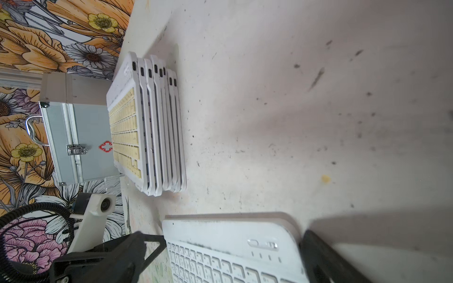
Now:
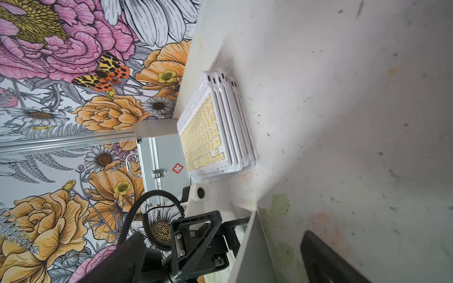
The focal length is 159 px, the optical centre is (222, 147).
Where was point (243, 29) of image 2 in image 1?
[193, 14]
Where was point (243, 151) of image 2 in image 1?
[165, 174]
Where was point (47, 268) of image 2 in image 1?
out of view
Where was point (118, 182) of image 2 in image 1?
[20, 144]
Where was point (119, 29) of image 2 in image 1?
out of view
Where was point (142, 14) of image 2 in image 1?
out of view
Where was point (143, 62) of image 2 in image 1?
out of view
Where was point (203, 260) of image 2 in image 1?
out of view
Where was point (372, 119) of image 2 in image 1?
[292, 216]
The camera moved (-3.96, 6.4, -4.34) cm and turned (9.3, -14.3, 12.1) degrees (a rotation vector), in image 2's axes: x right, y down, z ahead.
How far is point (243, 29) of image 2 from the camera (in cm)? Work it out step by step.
Match in image 1: (193, 14)
Lens distortion: small, but non-square pixels can throw off triangulation
Depth by eye ~ 22.7 cm
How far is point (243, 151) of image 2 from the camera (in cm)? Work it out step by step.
Match in image 1: (165, 174)
Lens distortion: small
Without the rotation = (165, 174) rotated by (-9.3, 14.3, -12.1) degrees = (215, 207)
Disparity in y = 207 - 151 = 56 px
Pixels from centre = 207 - 147 = 60 px
Depth = (focal length * move down - pixels from centre * move ahead) / disparity = (159 * 6.4 - 60 * (-4.34)) / 56 = (1017.6 - (-260.4)) / 56 = 1278 / 56 = 22.8 cm
